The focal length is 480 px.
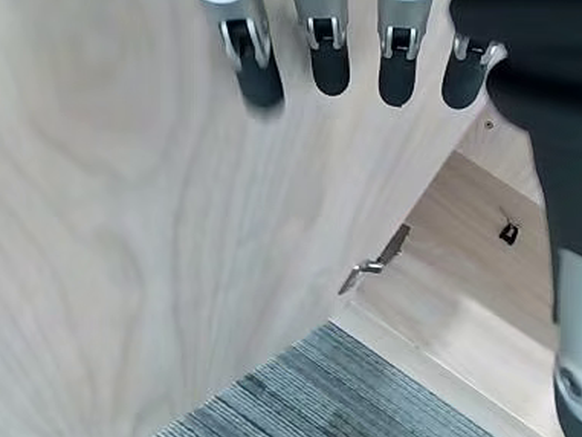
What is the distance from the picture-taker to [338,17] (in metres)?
0.129

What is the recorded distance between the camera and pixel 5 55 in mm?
114

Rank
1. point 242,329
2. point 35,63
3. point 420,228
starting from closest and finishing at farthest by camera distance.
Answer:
point 35,63 → point 242,329 → point 420,228

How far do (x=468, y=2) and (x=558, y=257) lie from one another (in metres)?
0.044

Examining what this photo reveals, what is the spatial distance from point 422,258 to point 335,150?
0.382 meters

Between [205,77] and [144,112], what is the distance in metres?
0.021

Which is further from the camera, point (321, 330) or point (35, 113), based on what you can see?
point (321, 330)

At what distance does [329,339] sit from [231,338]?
20.4 centimetres

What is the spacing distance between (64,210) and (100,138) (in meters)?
0.031

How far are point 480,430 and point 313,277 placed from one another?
31.4 cm

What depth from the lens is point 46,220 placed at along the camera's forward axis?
0.534 ft

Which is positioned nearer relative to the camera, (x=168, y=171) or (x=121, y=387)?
(x=168, y=171)

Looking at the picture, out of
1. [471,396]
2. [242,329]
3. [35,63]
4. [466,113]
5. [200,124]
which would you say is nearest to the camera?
[35,63]

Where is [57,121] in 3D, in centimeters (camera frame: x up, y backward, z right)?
(2.5, -13.5, -6.0)

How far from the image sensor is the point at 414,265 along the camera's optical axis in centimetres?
57.3

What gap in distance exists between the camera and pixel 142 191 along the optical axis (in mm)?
178

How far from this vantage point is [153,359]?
311mm

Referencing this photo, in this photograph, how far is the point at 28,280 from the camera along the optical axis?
180 mm

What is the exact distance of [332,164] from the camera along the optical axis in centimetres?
24.8

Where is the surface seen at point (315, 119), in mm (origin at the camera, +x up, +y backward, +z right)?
(43, -205, 11)

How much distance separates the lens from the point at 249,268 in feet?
0.957

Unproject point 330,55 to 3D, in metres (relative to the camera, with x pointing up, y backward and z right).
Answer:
(0.052, -0.150, 0.013)
